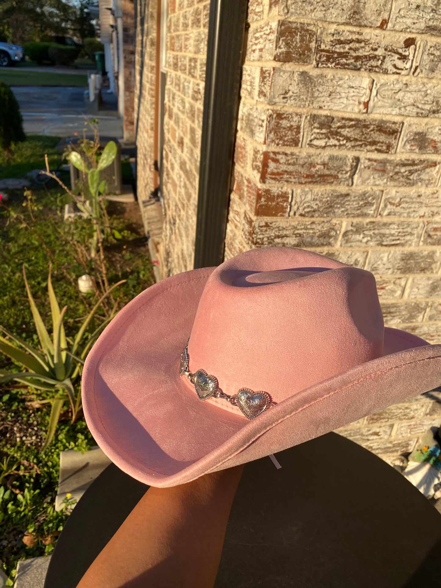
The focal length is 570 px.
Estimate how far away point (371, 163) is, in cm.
120.4
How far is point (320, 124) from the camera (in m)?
1.144
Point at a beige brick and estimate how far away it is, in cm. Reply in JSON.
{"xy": [320, 90], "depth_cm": 111.4}
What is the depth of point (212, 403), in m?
0.887
